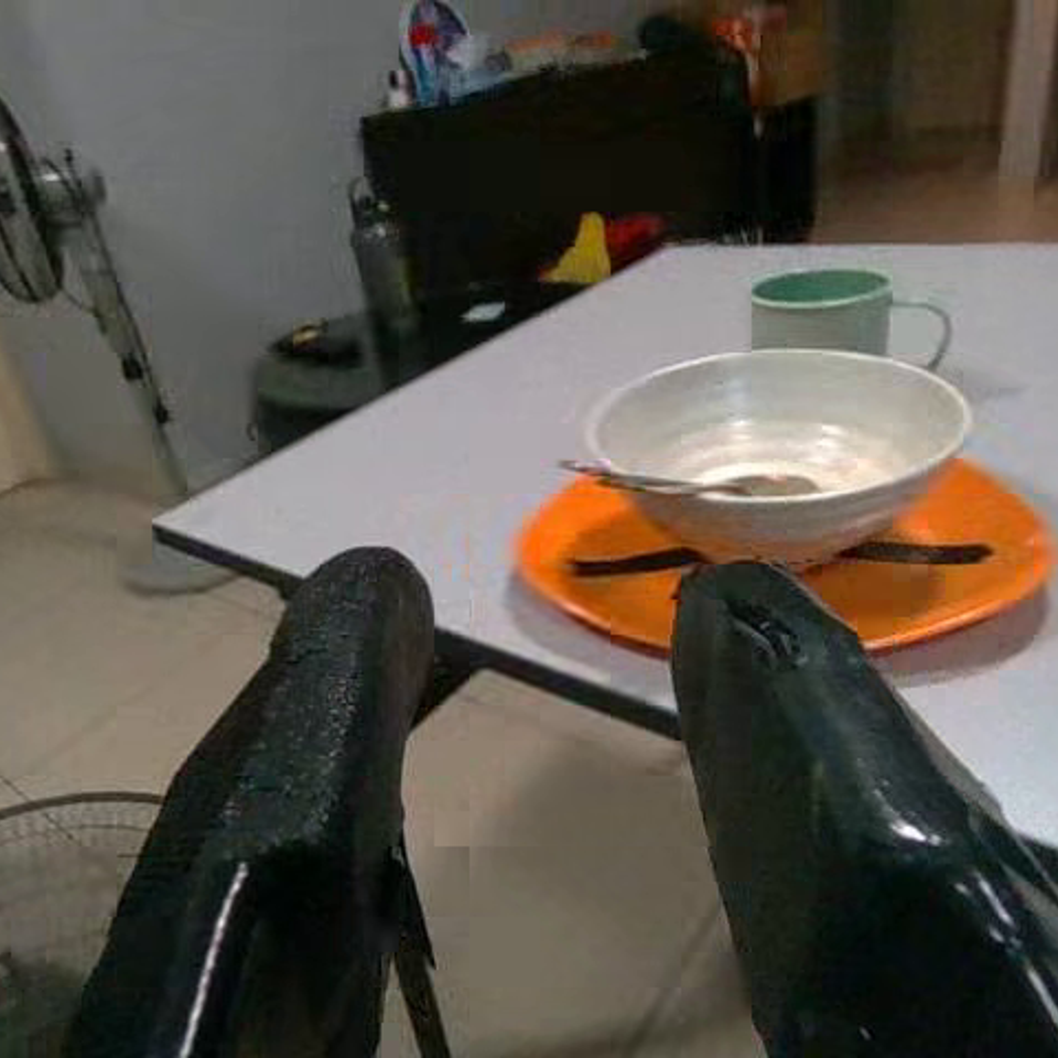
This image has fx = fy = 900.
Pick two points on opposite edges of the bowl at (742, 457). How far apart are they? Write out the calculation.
True size ≈ 14.7 cm
Endpoints: (596, 457), (951, 457)
Apparent size = 951 - 596 = 355 px
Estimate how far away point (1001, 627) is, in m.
0.361
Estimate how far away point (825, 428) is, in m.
0.447
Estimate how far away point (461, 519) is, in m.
0.525
